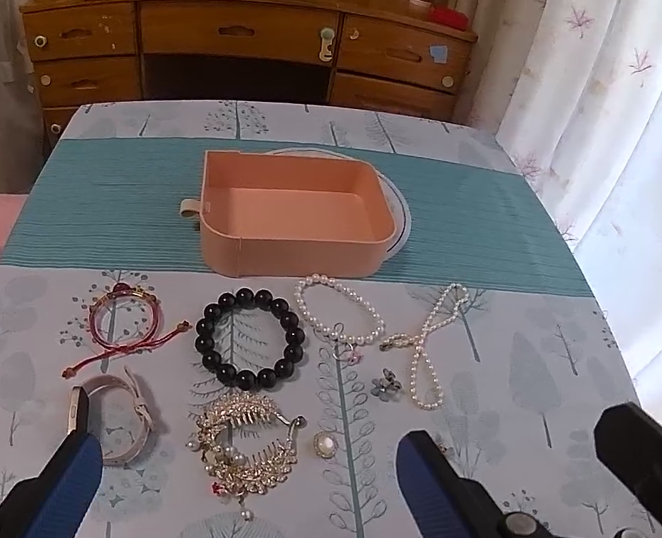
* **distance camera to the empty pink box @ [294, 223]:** 44.6 cm.
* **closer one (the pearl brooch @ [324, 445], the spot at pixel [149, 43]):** The pearl brooch @ [324, 445].
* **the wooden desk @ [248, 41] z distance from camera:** 97.7 cm.
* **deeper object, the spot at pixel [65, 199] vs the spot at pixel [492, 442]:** The spot at pixel [65, 199].
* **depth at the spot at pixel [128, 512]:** 23.2 cm.
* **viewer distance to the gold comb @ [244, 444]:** 28.5 cm.
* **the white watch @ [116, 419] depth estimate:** 27.5 cm.
